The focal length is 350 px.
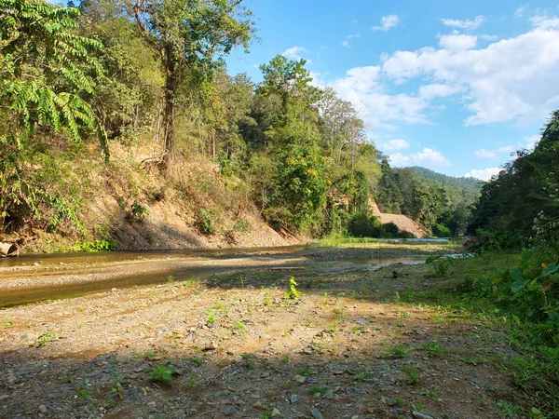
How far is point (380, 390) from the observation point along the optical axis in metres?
3.26

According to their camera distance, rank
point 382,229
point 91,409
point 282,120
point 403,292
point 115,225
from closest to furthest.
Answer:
point 91,409 < point 403,292 < point 115,225 < point 282,120 < point 382,229

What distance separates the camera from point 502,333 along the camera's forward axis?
4.59m

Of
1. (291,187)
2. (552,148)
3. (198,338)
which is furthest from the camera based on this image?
(291,187)

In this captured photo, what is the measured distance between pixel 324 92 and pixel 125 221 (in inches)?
1621

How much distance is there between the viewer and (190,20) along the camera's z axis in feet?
75.5

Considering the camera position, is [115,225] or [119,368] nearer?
[119,368]

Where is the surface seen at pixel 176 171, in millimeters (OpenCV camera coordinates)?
(-7744, -2838, 26047)

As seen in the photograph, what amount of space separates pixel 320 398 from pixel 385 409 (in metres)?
0.57

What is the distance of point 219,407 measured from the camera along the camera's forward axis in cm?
309

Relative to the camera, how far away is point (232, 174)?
31.3m

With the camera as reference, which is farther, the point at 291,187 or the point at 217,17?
the point at 291,187

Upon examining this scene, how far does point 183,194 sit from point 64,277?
1583 cm

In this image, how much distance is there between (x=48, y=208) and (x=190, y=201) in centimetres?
1053

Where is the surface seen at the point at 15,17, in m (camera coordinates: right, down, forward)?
(-8.20, -5.97, 10.75)

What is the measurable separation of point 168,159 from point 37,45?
44.3 feet

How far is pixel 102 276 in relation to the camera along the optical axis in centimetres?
1072

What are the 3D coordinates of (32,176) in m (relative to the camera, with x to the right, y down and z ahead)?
(-10.94, -1.46, 15.31)

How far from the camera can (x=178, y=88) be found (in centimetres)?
2542

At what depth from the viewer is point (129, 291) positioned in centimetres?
845

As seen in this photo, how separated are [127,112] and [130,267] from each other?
57.4 ft

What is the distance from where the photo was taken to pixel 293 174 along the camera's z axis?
32.0 metres

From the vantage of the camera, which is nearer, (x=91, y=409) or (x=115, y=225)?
(x=91, y=409)
